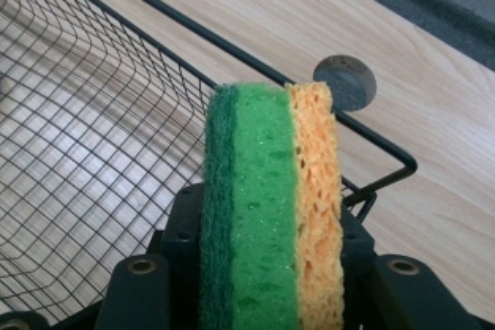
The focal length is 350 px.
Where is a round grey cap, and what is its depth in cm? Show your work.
Location: (345, 79)
Opposite edges: (328, 55), (363, 106)
Size in the image = sqrt((363 - 328)^2 + (106 - 55)^2) = 62 px
Actual size ≈ 4.9 cm
Depth = focal length * actual size / size in the image = 350 * 4.9 / 62 = 27.7 cm
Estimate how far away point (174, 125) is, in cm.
24.2
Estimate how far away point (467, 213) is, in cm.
23.8
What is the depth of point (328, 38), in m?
0.27
